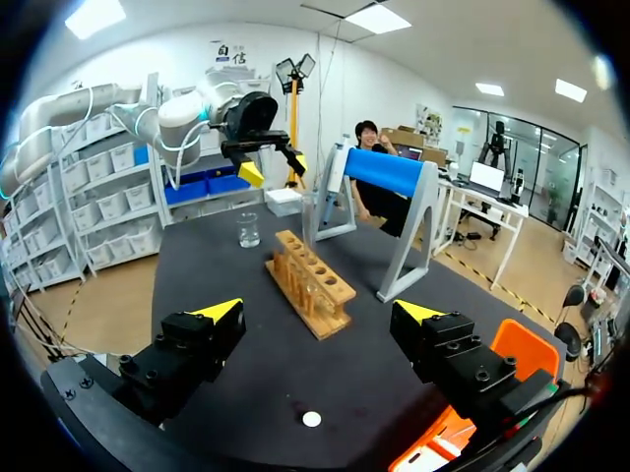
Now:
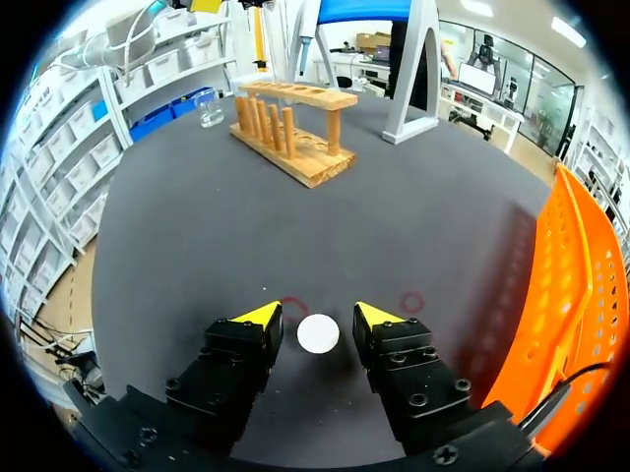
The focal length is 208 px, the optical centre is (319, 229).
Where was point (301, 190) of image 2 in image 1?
[313, 340]
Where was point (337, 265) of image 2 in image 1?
[326, 390]
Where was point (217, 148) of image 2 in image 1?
[255, 282]
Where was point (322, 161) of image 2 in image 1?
[329, 324]
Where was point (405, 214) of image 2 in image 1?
[372, 364]
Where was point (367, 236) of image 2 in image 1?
[346, 376]
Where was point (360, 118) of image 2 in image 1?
[365, 269]
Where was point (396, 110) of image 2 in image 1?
[388, 279]
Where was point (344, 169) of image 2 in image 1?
[342, 328]
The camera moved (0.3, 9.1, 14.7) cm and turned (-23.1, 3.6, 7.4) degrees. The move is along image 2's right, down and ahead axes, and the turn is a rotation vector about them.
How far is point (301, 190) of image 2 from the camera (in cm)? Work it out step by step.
Match in image 1: (313, 340)
Lens distortion: too large to triangulate
Depth by eye ≈ 21.0 cm
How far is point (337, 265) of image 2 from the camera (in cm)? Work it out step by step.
Match in image 1: (326, 390)
Lens distortion: too large to triangulate
Depth by eye ≈ 15.3 cm
